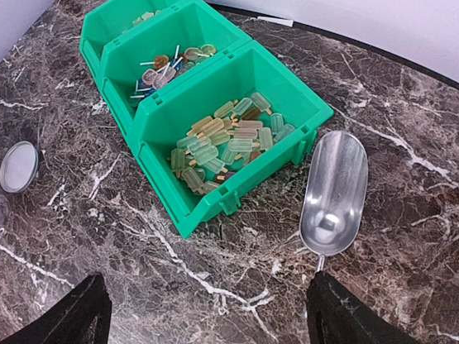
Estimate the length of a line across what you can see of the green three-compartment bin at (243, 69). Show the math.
True span ≈ 18.5 cm
Edge pixels: (123, 134), (266, 50)
Span in pixels = sqrt((266 - 123)^2 + (134 - 50)^2) = 166 px
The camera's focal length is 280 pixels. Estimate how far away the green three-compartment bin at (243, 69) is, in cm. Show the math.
Distance = focal length * true span / span in pixels = 280 * 18.5 / 166 = 31.2 cm
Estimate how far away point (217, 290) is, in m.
0.263
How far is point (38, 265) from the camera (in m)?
0.308
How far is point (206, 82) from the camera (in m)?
0.290
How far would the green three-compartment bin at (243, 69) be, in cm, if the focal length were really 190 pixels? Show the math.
Distance = focal length * true span / span in pixels = 190 * 18.5 / 166 = 21.2 cm
